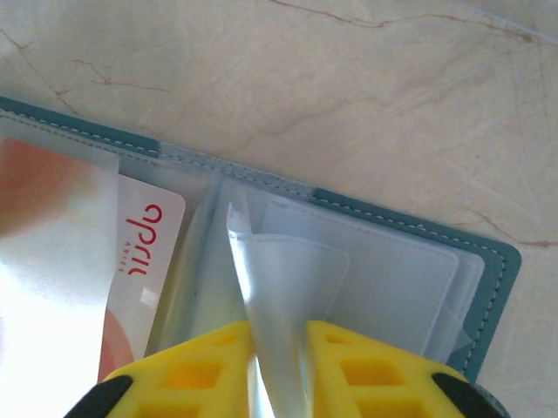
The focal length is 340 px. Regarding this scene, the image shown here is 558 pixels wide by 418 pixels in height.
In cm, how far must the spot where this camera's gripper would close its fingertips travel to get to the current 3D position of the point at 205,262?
3.0

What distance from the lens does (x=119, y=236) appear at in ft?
0.30

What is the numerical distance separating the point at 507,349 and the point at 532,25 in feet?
0.29

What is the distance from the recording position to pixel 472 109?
0.09 metres

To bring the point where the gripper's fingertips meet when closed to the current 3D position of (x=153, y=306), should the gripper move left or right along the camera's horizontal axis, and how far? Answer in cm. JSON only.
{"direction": "left", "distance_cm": 3.6}

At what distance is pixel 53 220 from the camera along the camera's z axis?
92mm

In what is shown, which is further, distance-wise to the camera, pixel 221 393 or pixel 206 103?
pixel 206 103

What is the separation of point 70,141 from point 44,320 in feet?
0.17

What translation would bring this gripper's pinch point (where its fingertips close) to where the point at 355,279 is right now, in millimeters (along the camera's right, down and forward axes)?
(21, -16, 2)

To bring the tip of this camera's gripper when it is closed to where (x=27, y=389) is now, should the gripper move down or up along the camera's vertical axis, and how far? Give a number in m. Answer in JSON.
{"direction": "down", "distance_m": 0.019}

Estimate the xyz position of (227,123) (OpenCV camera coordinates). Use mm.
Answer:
(-12, -23, 91)

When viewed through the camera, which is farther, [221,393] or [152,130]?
[152,130]

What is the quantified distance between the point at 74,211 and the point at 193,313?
1.71 inches

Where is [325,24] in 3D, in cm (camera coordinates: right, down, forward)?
(1.3, -4.7, 8.6)

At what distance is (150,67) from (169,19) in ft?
0.04

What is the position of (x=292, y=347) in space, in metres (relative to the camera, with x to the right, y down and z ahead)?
(0.005, 0.037, 0.091)

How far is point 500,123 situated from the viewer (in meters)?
0.09

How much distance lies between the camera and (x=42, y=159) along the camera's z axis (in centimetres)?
9.1

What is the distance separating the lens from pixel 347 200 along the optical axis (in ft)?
0.30

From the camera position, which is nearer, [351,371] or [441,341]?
[351,371]

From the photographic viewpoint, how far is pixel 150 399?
0.189ft

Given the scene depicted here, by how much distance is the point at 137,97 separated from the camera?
0.09 metres

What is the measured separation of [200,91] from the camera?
0.09 m

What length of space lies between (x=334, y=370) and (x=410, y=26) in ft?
0.27
